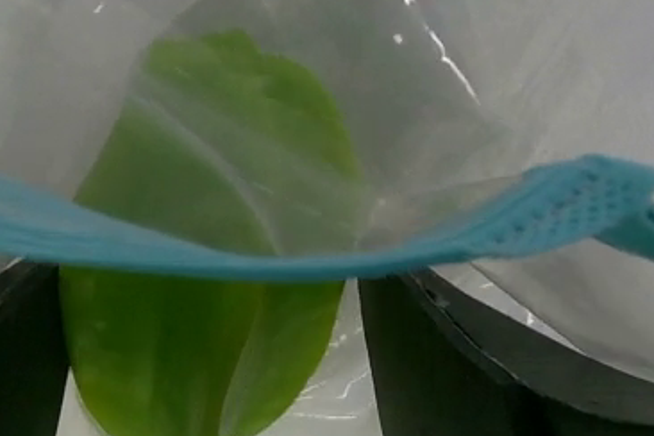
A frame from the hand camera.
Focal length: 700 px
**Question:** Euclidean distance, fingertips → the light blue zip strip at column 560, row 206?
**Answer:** That's about 7.3 cm.

